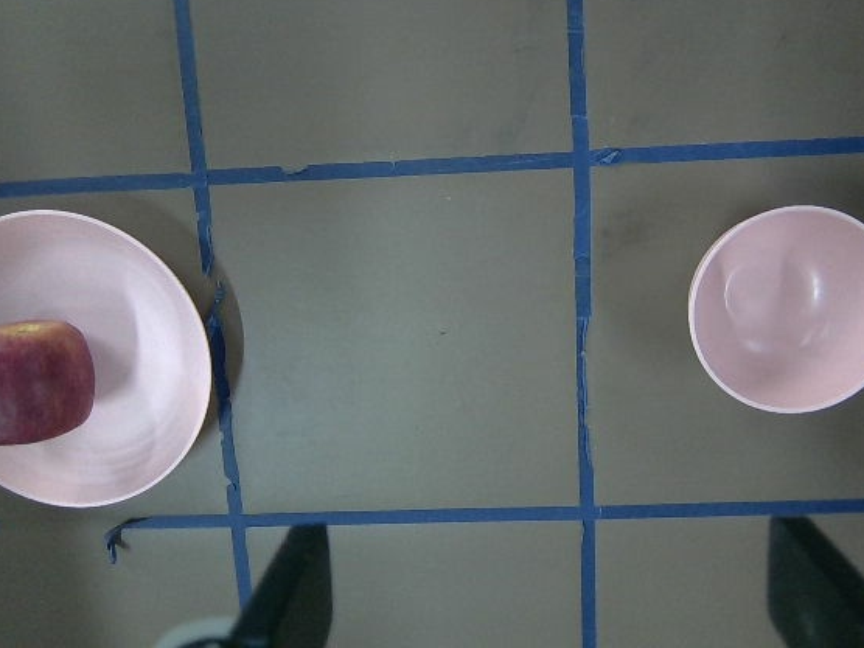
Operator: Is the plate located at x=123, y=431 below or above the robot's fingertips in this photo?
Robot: Above
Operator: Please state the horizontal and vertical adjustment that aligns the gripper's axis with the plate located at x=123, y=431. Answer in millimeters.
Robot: Left 259 mm and down 78 mm
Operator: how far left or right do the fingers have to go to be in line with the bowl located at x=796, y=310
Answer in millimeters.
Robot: Right 175 mm
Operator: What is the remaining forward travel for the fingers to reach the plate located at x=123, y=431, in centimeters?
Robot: 31.0 cm
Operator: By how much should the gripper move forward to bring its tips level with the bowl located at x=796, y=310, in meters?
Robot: 0.291 m
